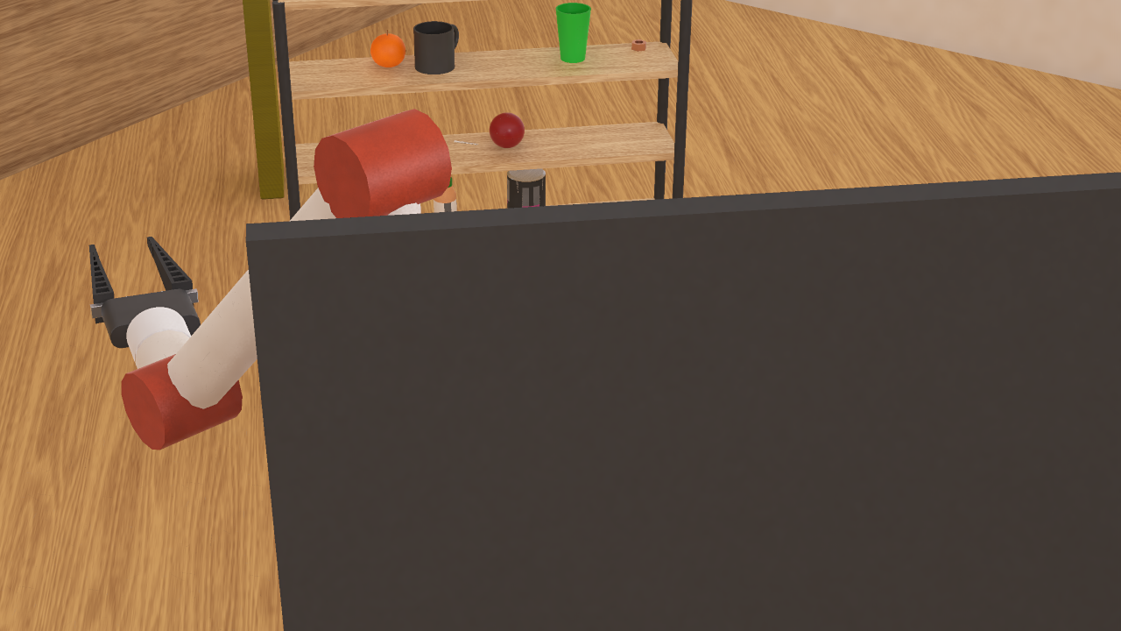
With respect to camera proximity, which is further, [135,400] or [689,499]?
[135,400]

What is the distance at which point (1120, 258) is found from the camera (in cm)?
93.1

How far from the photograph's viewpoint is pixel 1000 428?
0.977 m

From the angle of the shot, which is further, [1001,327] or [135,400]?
[135,400]

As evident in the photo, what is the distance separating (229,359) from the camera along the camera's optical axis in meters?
1.445

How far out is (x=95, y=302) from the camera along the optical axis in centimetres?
163.6

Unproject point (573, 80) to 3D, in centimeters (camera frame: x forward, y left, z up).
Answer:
(303.3, -2.3, 42.8)

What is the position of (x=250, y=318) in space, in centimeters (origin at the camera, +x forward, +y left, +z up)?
(141.2, 26.3, -0.3)

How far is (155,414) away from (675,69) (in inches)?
69.54

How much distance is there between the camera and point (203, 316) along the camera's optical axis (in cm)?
361.8

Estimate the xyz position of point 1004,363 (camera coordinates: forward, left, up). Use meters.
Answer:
(0.954, -0.254, -0.027)

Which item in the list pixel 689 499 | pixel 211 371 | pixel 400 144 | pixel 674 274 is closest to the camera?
pixel 674 274

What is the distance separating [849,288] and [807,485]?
13.1 centimetres

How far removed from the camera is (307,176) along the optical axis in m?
3.037

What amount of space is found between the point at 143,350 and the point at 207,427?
101 millimetres

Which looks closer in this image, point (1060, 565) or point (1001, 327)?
point (1001, 327)

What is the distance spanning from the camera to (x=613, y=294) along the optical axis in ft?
2.932

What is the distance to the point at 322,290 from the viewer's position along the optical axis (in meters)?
0.867

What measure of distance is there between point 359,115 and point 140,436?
3.157 m

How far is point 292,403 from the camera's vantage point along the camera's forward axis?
35.34 inches

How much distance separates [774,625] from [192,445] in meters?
2.316

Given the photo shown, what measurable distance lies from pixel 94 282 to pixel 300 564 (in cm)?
79.2

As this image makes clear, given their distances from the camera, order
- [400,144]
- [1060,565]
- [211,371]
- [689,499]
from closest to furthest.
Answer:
1. [689,499]
2. [1060,565]
3. [400,144]
4. [211,371]
